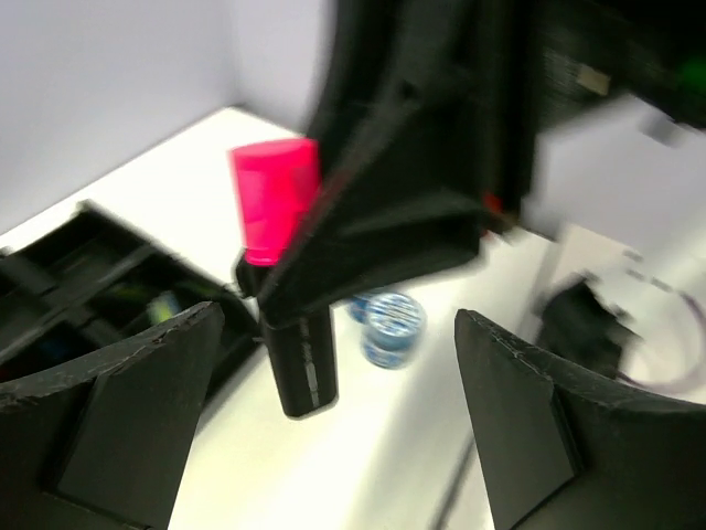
Tell me the distance between the camera and the spot at (243,62).
(1) 868 millimeters
(2) 1795 millimeters

(1)

From where the camera is, is the spot at (200,472) the more distant one compared to the spot at (478,391)?
(1) No
(2) Yes

(2)

How far back is the spot at (701,201) relative to the spot at (353,42), as seen by the camera?
(1) 450 millimeters
(2) 653 millimeters
(3) 214 millimeters
(4) 310 millimeters

(1)

Which one is more in the foreground, the spot at (136,69) or the spot at (418,462)?
(1) the spot at (418,462)
(2) the spot at (136,69)

(1)

